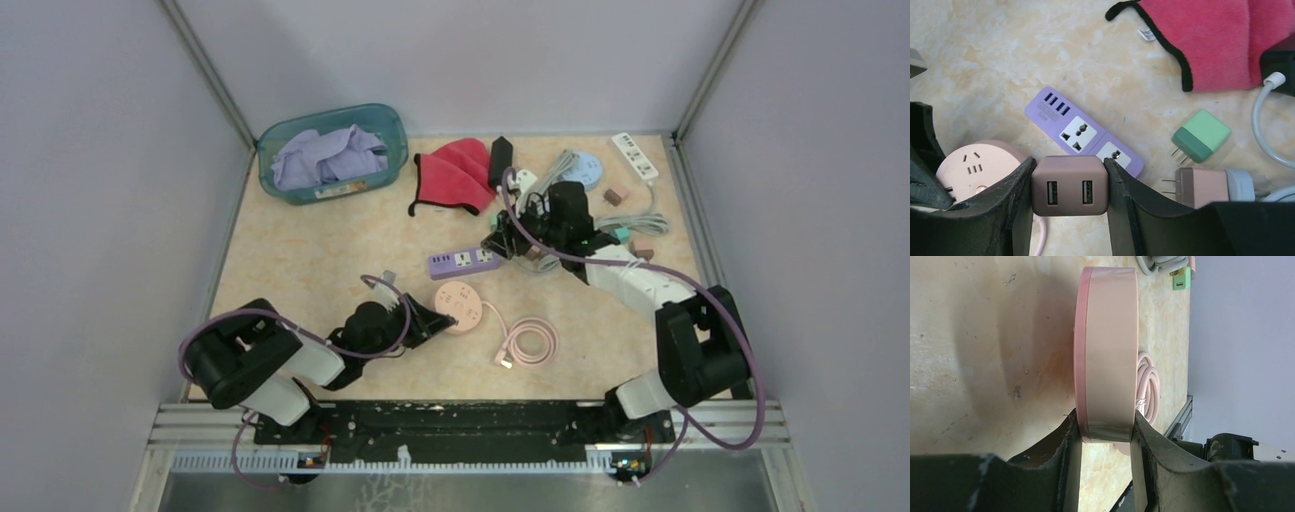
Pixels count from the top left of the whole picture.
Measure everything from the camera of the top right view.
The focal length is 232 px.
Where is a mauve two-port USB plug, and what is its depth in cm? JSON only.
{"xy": [1068, 187], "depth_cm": 11.5}
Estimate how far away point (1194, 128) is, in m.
0.247
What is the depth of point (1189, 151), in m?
0.250
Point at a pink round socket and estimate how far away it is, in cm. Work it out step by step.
Pixel: (978, 162)
Edge pixels: (942, 185), (1010, 146)
Size in pixels = √((1010 - 942)² + (185 - 146)²) = 78 px
Physical size ≈ 8.4 cm
Depth = focal length × physical size / size in pixels = 232 × 8.4 / 78 = 25.0 cm
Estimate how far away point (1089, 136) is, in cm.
26.5
